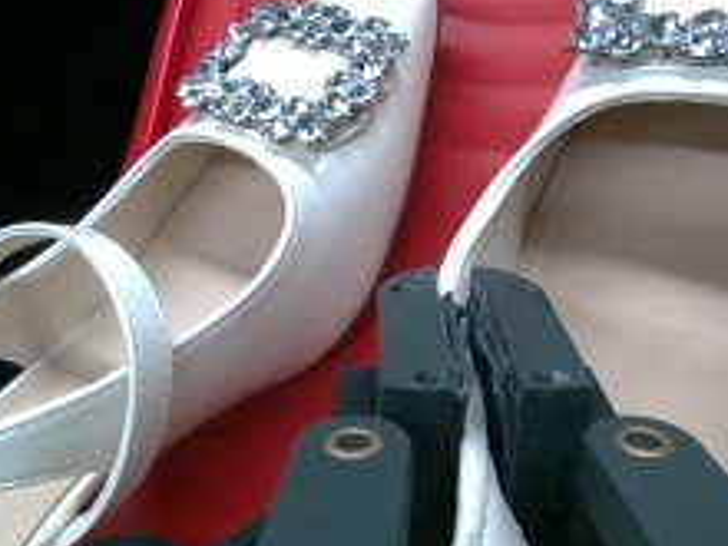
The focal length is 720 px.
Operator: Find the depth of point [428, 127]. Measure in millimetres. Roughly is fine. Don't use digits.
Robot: two hundred millimetres
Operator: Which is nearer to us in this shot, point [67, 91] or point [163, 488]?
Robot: point [163, 488]
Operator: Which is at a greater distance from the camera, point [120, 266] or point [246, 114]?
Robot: point [246, 114]
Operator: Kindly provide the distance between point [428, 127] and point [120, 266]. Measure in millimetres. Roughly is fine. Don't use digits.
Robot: ninety-five millimetres
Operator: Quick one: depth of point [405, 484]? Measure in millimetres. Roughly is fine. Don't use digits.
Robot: sixty-seven millimetres
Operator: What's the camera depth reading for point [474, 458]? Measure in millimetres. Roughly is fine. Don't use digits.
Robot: eighty-six millimetres
